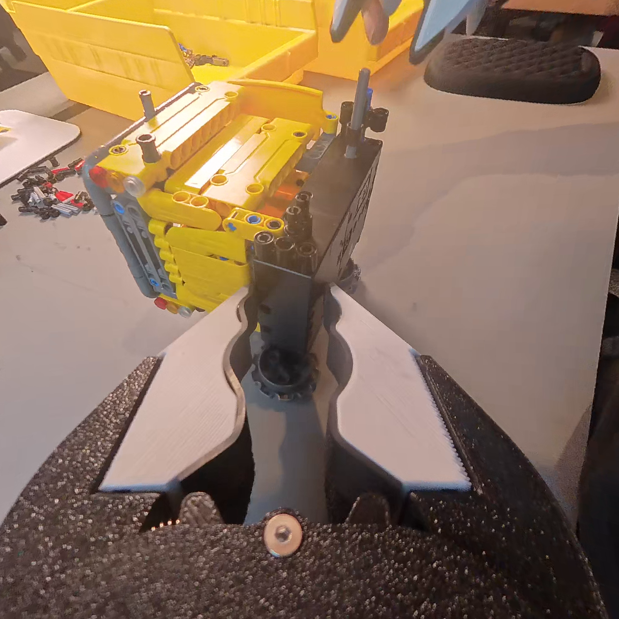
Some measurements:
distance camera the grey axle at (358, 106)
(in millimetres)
154mm
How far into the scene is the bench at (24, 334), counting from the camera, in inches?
8.6in
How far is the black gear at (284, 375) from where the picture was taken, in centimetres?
15.4cm
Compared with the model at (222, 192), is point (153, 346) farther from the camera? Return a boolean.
True
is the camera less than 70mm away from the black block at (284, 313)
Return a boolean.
False
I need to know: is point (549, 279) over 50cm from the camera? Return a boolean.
False
